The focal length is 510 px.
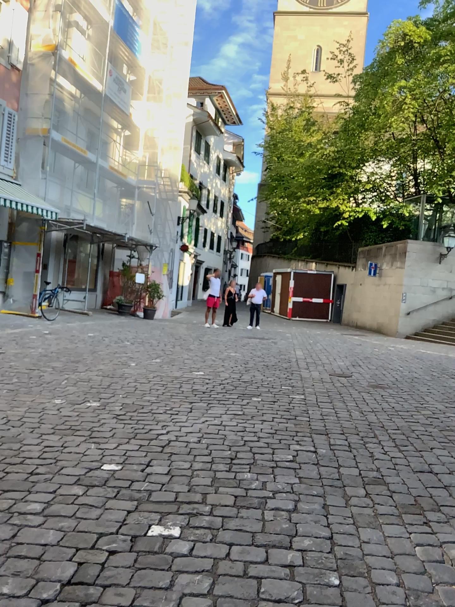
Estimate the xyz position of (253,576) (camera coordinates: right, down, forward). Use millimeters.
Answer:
(111, 1152, 2096)

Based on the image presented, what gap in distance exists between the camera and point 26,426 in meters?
3.85

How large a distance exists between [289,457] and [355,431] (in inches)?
39.5

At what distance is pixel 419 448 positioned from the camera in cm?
401

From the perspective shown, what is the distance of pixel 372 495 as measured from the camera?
303 centimetres

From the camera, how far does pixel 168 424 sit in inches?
164

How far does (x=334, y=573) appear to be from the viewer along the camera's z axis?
216 cm

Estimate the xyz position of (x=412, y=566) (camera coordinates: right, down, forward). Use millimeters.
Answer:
(830, 1206, 2271)

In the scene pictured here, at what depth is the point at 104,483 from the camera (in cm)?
292

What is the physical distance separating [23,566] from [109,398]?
2.75 metres

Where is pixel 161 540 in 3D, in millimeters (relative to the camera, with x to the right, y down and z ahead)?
(-300, 1116, 2328)

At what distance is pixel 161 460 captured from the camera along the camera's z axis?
11.0 ft

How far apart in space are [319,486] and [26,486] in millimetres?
1712

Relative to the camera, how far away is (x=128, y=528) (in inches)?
95.1

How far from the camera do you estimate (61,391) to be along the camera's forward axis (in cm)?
490
